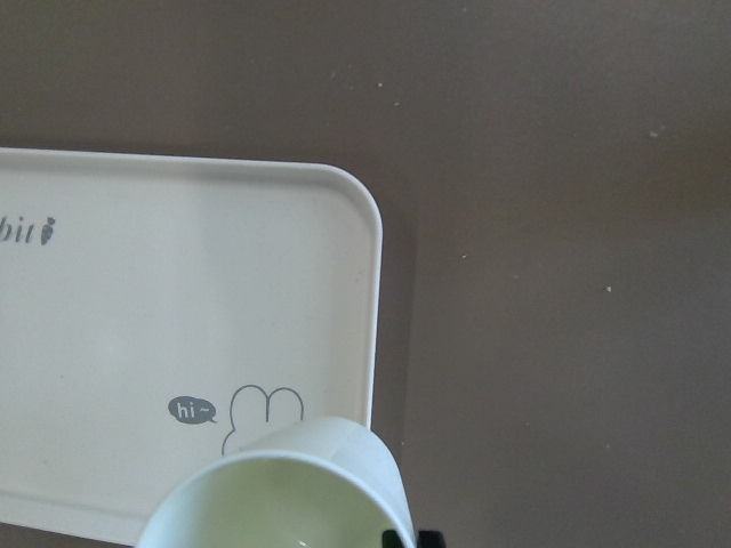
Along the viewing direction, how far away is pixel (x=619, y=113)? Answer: About 0.252 meters.
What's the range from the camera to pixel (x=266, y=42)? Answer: Looks like 0.275 meters.
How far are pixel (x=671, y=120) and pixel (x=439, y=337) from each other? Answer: 0.152 meters
